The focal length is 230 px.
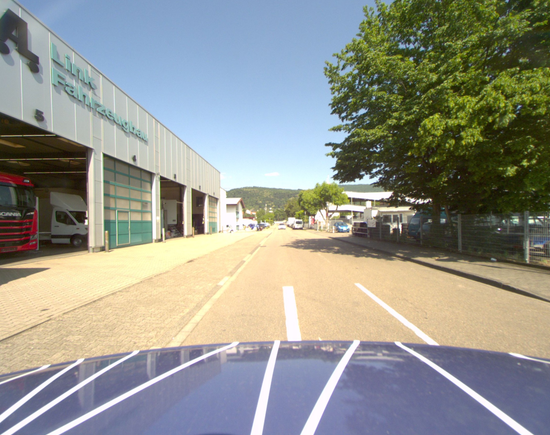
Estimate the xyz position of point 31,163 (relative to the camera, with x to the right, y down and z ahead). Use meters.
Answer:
(-25.82, -5.63, 25.40)

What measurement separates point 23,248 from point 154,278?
22.6 feet

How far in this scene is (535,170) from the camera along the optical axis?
6652 millimetres

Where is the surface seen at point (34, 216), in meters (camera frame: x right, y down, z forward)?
(-9.97, -0.02, 9.91)

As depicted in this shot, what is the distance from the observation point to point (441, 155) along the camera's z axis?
718 cm

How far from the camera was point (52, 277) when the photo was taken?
6.82m

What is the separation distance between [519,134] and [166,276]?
38.9ft

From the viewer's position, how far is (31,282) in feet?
20.3

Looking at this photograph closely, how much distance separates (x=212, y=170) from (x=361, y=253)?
23518mm

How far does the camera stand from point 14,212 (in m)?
9.07

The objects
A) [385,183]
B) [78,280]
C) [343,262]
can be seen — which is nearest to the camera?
[78,280]

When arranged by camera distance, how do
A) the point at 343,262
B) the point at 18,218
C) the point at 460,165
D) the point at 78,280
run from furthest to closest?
the point at 460,165, the point at 18,218, the point at 343,262, the point at 78,280

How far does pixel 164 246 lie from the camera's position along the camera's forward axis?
1521cm

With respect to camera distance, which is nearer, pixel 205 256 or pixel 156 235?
pixel 205 256

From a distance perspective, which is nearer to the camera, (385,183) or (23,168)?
(385,183)

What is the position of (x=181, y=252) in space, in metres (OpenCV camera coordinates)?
(-4.99, 1.87, 12.62)

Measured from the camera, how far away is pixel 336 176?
1385cm

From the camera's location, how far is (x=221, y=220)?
33.6 m

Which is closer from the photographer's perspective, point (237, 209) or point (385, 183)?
point (385, 183)

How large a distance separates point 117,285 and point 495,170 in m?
11.8

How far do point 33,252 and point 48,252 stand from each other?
10.5 ft

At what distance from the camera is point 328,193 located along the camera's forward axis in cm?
4693

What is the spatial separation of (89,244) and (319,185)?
42552 millimetres
